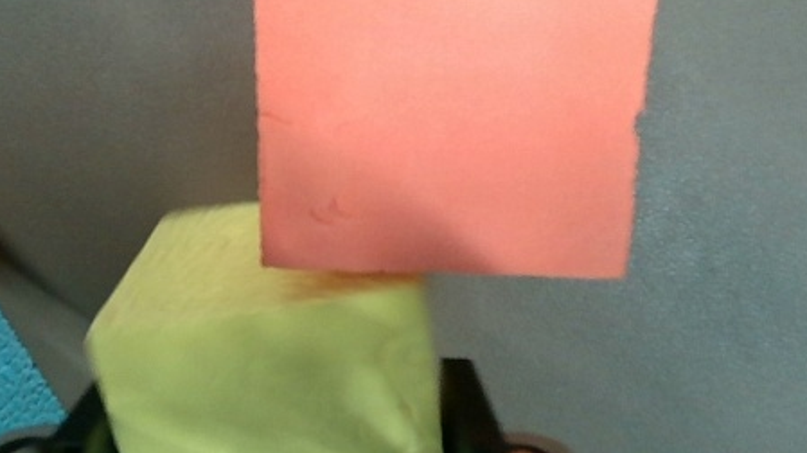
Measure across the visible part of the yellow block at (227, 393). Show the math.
True span ≈ 6.0 cm
Endpoints: (106, 403), (435, 377)
Span in pixels = sqrt((435 - 106)^2 + (403 - 377)^2) = 330 px
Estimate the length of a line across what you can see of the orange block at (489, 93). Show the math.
True span ≈ 6.1 cm
Endpoints: (257, 87), (641, 97)
Span in pixels = sqrt((641 - 257)^2 + (97 - 87)^2) = 384 px
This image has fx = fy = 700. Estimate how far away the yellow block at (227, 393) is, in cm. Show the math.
Depth = focal length * true span / span in pixels = 700 * 6.0 / 330 = 12.7 cm
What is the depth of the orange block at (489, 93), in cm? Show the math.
Depth = focal length * true span / span in pixels = 700 * 6.1 / 384 = 11.1 cm
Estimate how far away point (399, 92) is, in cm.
11.0
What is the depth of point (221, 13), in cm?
16.6
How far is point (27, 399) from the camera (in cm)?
18.0
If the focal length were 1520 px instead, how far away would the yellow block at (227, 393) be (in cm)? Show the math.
Depth = focal length * true span / span in pixels = 1520 * 6.0 / 330 = 27.6 cm
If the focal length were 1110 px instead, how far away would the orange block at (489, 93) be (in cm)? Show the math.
Depth = focal length * true span / span in pixels = 1110 * 6.1 / 384 = 17.6 cm
